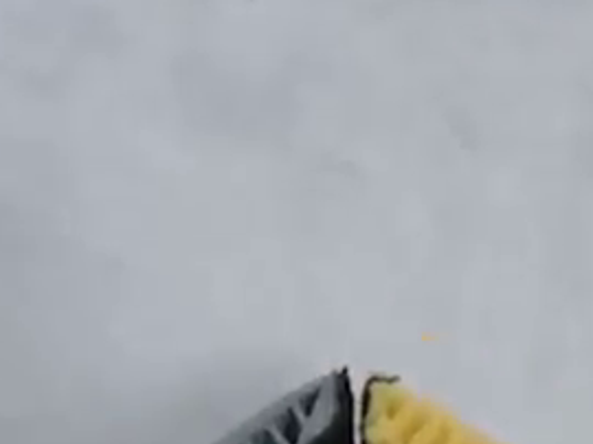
1. How far off is the surface at 244,267 from the surface at 420,95? Tell me briefly.
About 3.8 cm apart.
2. Camera-to-surface at 119,326 range? Tell me briefly.
Maybe 16.1 cm.
3. Give me the range from the camera to the surface at 200,401. Tell me briefly.
15.4 cm from the camera.
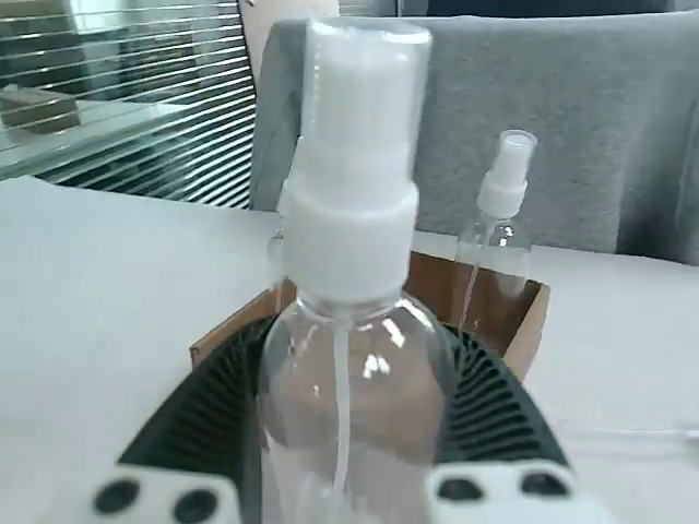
4. How far off is the surface at 582,106 from the surface at 285,51? Tell me briefly.
About 30.0 cm apart.
5. Camera-to-surface at 285,51 range? Tell me briefly.
Maybe 52.1 cm.
6. Give me the range from the camera to the surface at 116,335. Tell me briefly.
41.3 cm from the camera.
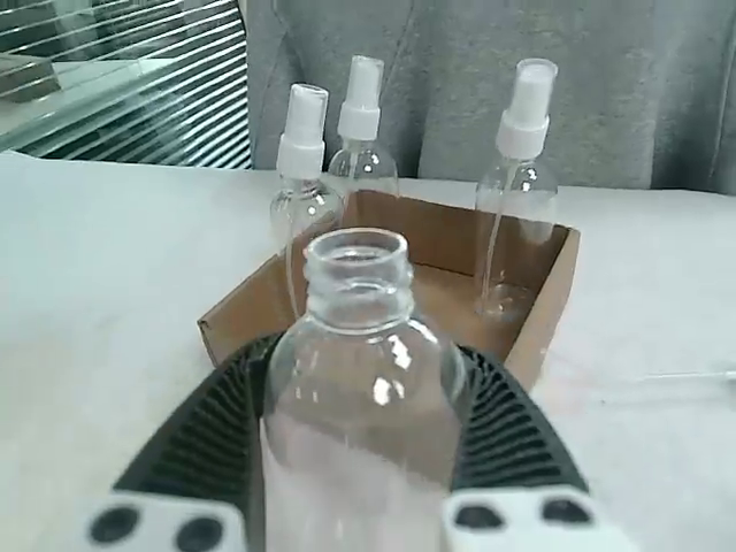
7. How far off is the surface at 131,317 from the surface at 248,209? Tell me briefly.
About 15.7 cm apart.
8. Camera-to-surface at 131,317 range? Tell me briefly.
Maybe 37.7 cm.
9. Give me the range from the camera to the surface at 99,147. Tell me briefly.
94.7 cm from the camera.
